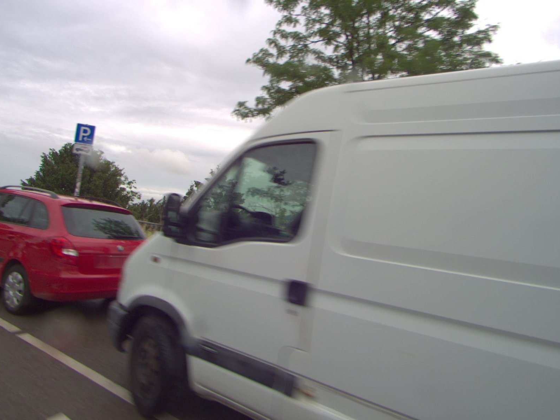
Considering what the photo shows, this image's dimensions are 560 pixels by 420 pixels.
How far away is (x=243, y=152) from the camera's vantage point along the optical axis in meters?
2.41

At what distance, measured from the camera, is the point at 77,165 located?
22.0 metres

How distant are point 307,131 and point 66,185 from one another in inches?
892

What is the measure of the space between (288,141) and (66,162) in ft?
74.6

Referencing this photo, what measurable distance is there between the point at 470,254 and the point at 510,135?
1.89 feet

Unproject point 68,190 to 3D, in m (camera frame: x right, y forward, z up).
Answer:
(-13.27, 21.05, 1.16)

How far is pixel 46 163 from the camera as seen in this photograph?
2062 cm

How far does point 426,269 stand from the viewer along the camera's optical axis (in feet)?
5.55

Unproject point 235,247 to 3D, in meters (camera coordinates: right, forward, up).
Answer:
(-0.29, 2.21, -0.23)

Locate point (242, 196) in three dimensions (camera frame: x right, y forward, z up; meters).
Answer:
(-0.27, 2.41, 0.09)

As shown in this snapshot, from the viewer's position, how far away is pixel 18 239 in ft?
13.5

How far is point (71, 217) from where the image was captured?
4.03 meters

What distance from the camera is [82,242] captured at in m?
4.00

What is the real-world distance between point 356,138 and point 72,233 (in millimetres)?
3617

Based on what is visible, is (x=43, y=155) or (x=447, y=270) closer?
(x=447, y=270)

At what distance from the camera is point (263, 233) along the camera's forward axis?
7.39 ft

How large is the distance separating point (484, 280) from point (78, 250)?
406 centimetres

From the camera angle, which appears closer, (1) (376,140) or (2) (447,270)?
(2) (447,270)

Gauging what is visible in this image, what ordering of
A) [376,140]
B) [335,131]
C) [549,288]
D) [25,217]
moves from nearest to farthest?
[549,288], [376,140], [335,131], [25,217]

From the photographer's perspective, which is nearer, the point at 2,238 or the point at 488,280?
the point at 488,280

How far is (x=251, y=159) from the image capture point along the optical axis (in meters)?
2.37

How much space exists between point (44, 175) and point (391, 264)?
24.6m

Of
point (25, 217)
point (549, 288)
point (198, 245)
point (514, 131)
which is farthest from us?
point (25, 217)
